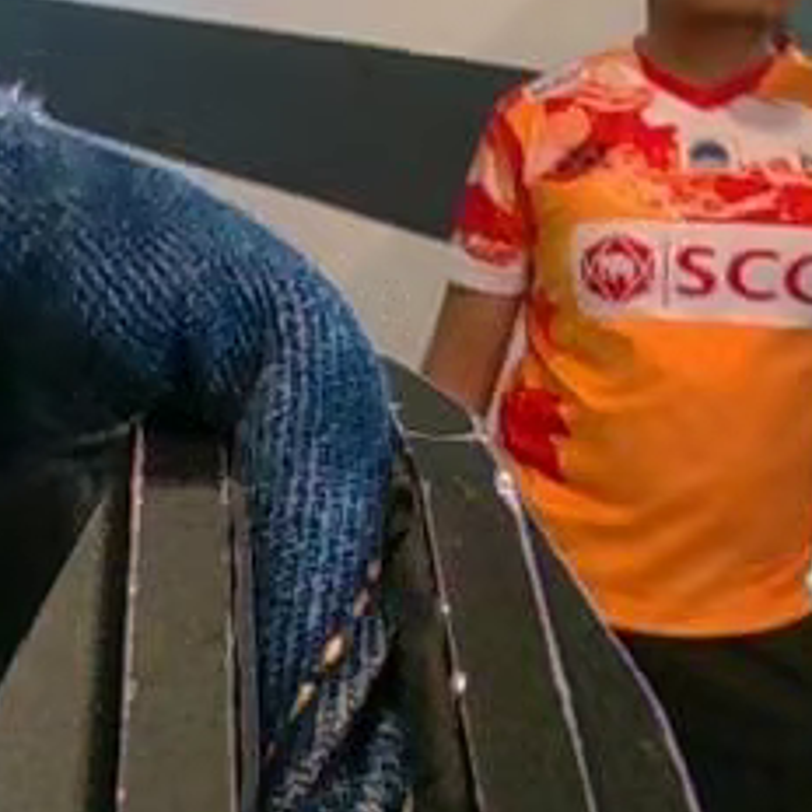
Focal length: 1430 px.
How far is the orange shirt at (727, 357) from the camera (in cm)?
120.8
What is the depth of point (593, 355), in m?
1.199
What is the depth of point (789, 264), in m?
1.148
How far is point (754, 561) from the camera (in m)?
1.183
